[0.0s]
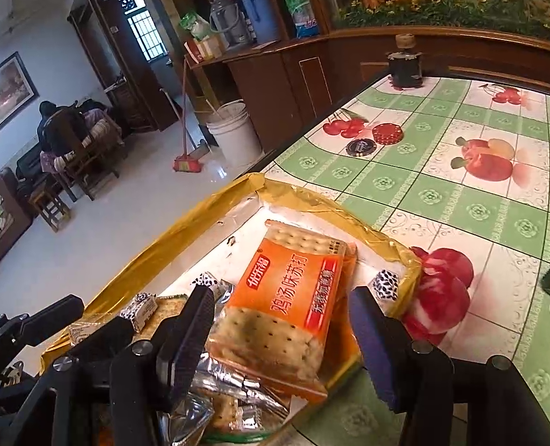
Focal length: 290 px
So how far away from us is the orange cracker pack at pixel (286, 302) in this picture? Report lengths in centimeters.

It's 14.9 cm away.

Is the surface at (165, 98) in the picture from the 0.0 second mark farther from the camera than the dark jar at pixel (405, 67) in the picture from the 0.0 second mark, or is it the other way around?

I think the surface at (165, 98) in the picture from the 0.0 second mark.

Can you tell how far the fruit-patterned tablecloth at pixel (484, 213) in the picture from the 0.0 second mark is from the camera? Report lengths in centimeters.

Approximately 20.2 cm.

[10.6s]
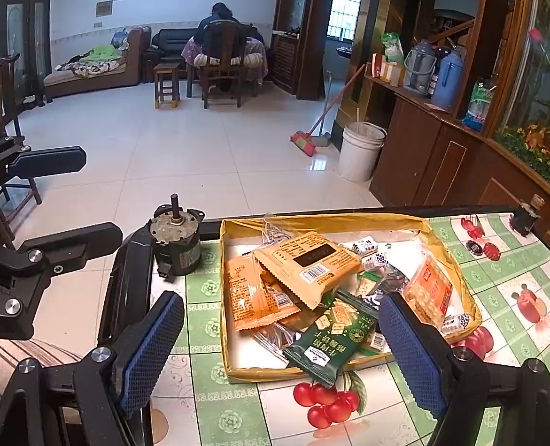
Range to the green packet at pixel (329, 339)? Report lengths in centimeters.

Its depth is about 23.2 cm.

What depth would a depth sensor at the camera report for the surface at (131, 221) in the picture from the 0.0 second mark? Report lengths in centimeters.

Somewhere near 196.9 cm.

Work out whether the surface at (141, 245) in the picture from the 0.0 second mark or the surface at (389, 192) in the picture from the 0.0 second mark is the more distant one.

Farther: the surface at (141, 245) in the picture from the 0.0 second mark

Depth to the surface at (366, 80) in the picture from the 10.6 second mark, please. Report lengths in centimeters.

About 190.3 cm.

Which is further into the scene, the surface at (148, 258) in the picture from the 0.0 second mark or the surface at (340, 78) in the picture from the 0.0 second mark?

The surface at (340, 78) in the picture from the 0.0 second mark sits farther back.

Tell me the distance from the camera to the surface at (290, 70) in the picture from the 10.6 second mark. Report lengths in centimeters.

It's roughly 363.3 cm from the lens.

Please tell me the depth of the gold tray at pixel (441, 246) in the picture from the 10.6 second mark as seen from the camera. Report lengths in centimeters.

35.1 cm from the camera.

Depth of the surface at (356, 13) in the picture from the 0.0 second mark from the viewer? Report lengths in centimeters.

About 98.8 cm from the camera.

